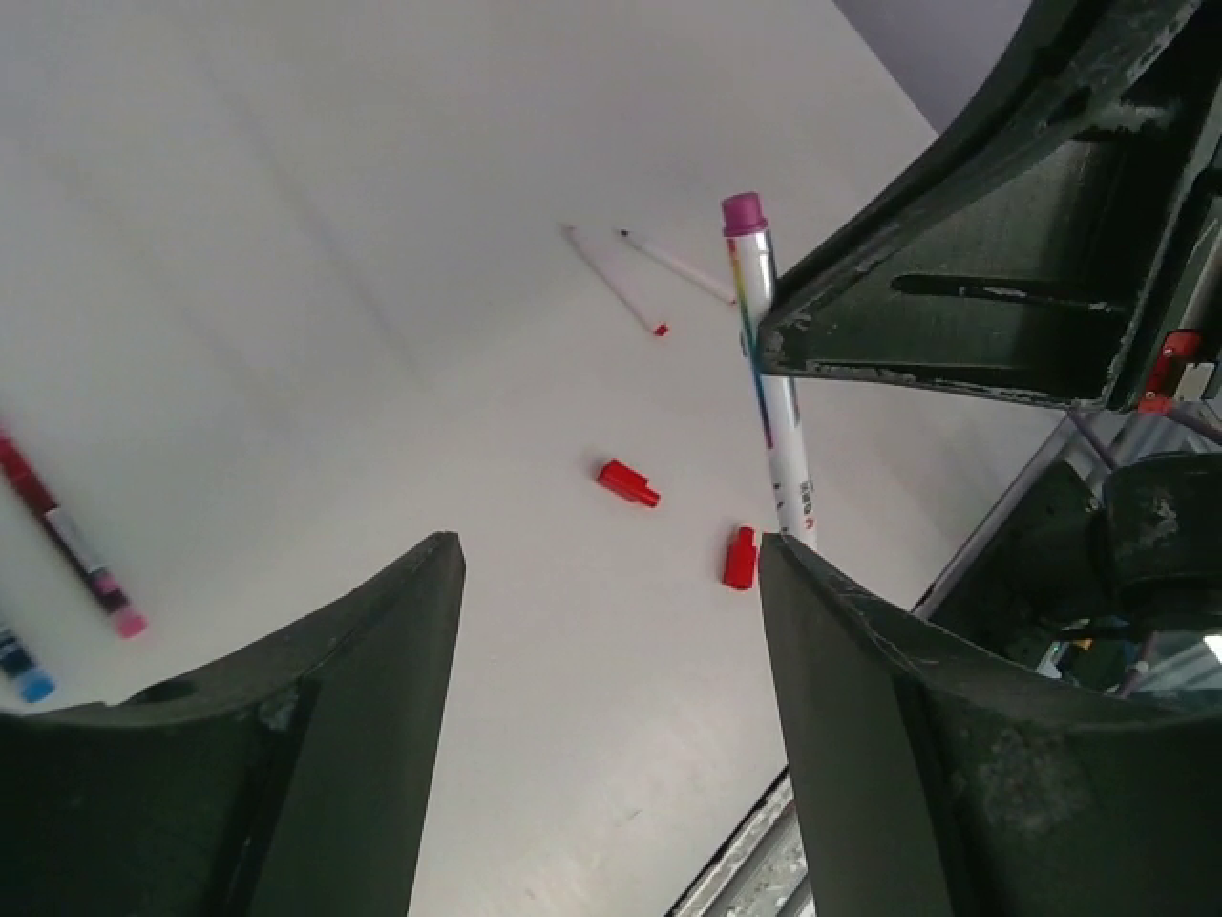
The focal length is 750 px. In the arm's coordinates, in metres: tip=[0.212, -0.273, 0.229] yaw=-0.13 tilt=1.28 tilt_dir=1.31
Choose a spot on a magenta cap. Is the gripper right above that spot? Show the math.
Magenta cap: pixel (739, 211)
Going straight down, the gripper lands at: (427, 664)
Gap right in the image ≈ 0.024 m
Gap up in the image ≈ 0.076 m
Image right, in the arm's axes = (cos(yaw), sin(yaw)) = (cos(-0.13), sin(-0.13)) = (0.992, -0.130)
Image up, in the arm's axes = (-sin(yaw), cos(yaw)) = (0.130, 0.992)
Move = gap right * image right + gap up * image up = 0.024 * (0.992, -0.130) + 0.076 * (0.130, 0.992) = (0.034, 0.072) m
Goal = tip + move = (0.212, -0.273) + (0.034, 0.072) = (0.246, -0.201) m
Length of the move = sqrt(0.034^2 + 0.072^2) = 0.080 m
Lined up (within 0.02 m)? 0.080 >= 0.02, so no
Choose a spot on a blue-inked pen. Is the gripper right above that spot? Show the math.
Blue-inked pen: pixel (27, 677)
Going straight down, the gripper lands at: (427, 664)
Gap right in the image ≈ -0.148 m
Gap up in the image ≈ -0.010 m
Image right, in the arm's axes = (cos(yaw), sin(yaw)) = (cos(-0.13), sin(-0.13)) = (0.992, -0.130)
Image up, in the arm's axes = (-sin(yaw), cos(yaw)) = (0.130, 0.992)
Move = gap right * image right + gap up * image up = -0.148 * (0.992, -0.130) + (-0.010) * (0.130, 0.992) = (-0.148, 0.009) m
Goal = tip + move = (0.212, -0.273) + (-0.148, 0.009) = (0.064, -0.264) m
Length of the move = sqrt((-0.148)^2 + 0.009^2) = 0.148 m
Lined up (within 0.02 m)? 0.148 >= 0.02, so no
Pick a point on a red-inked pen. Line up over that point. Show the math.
Red-inked pen: pixel (41, 501)
Going straight down, the gripper lands at: (427, 664)
Gap right in the image ≈ -0.159 m
Gap up in the image ≈ 0.057 m
Image right, in the arm's axes = (cos(yaw), sin(yaw)) = (cos(-0.13), sin(-0.13)) = (0.992, -0.130)
Image up, in the arm's axes = (-sin(yaw), cos(yaw)) = (0.130, 0.992)
Move = gap right * image right + gap up * image up = -0.159 * (0.992, -0.130) + 0.057 * (0.130, 0.992) = (-0.150, 0.077) m
Goal = tip + move = (0.212, -0.273) + (-0.150, 0.077) = (0.062, -0.196) m
Length of the move = sqrt((-0.150)^2 + 0.077^2) = 0.169 m
Lined up to begin with (within 0.02 m)? 0.169 >= 0.02, so no
